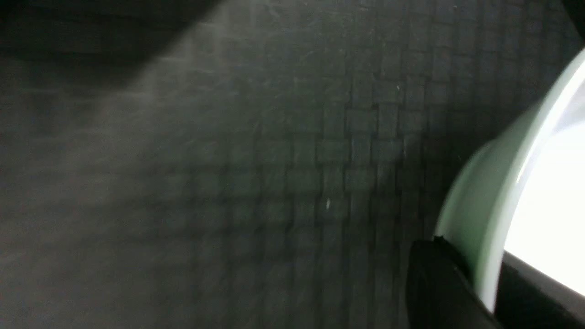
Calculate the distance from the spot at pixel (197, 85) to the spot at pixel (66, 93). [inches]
1.3 inches
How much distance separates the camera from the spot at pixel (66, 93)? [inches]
4.0 inches
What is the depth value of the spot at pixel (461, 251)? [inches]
4.1 inches
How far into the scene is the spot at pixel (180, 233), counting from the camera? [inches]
4.7 inches
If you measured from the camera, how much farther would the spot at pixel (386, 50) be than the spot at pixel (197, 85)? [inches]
0.8 inches
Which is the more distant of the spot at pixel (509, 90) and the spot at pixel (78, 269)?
the spot at pixel (509, 90)
